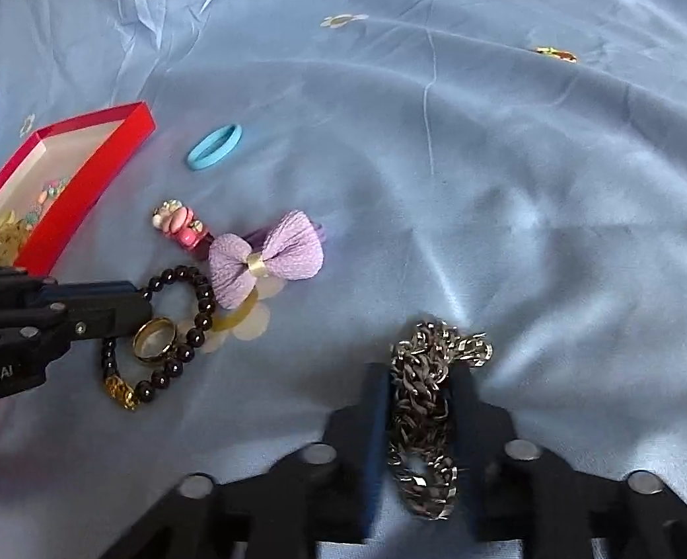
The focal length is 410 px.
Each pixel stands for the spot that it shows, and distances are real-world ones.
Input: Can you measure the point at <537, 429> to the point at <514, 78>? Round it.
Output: 0.19 metres.
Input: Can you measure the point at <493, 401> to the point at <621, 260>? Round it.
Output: 0.07 metres.
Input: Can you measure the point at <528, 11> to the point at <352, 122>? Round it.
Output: 0.22 metres.
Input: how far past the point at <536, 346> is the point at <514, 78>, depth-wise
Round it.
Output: 0.08 metres.
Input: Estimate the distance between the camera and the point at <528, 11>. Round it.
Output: 0.27 metres.
